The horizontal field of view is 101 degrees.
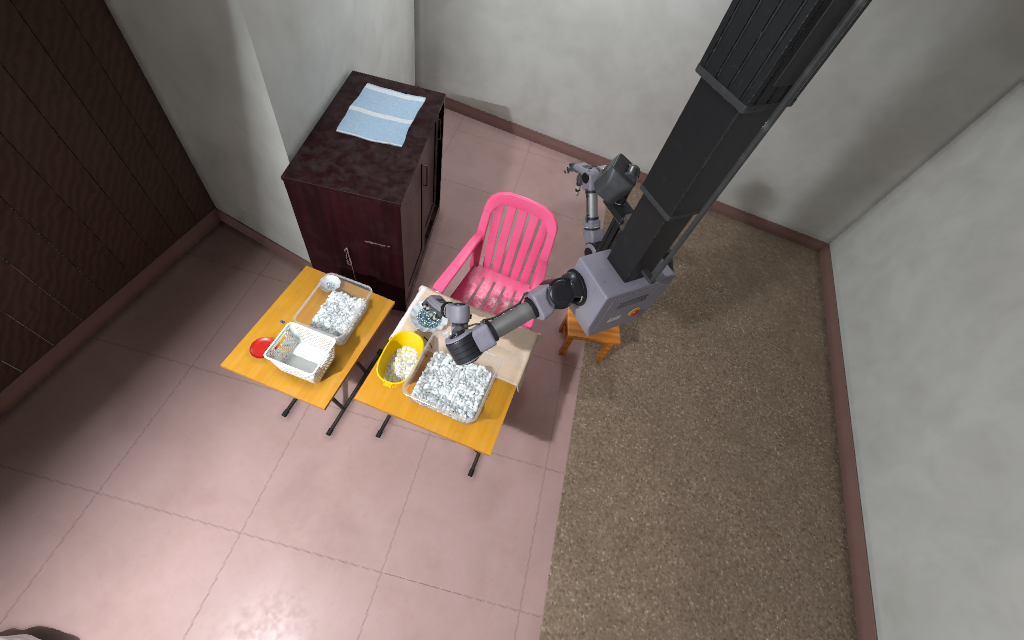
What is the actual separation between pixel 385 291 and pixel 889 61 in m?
3.13

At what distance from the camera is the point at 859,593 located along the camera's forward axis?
6.723ft

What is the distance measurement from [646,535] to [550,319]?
1.26 m

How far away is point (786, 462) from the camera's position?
7.856ft

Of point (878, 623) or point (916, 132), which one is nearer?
point (878, 623)

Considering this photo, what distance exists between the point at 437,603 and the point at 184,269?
218.6cm

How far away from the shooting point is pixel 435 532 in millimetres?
1900

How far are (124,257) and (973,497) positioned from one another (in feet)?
13.02

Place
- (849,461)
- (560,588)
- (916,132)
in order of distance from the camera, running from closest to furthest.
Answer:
(560,588), (849,461), (916,132)

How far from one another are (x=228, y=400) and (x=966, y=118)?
4.35m

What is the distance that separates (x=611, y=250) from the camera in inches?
52.71

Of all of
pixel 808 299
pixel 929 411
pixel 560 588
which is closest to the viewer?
pixel 560 588

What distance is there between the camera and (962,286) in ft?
7.10

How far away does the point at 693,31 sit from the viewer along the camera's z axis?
2.61 meters

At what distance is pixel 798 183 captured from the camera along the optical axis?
309.7 cm

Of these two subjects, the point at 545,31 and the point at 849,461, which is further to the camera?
the point at 545,31

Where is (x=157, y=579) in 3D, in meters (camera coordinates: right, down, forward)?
(-1.374, 1.006, 1.646)

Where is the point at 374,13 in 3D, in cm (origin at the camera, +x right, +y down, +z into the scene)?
(-76.5, -170.6, 236.3)

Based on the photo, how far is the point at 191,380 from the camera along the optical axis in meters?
2.06

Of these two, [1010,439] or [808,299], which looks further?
[808,299]

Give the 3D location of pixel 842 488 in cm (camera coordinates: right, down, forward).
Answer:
(184.6, 94.1, 237.1)

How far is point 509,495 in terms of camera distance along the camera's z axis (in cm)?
203.8

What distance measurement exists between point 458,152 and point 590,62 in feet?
3.72
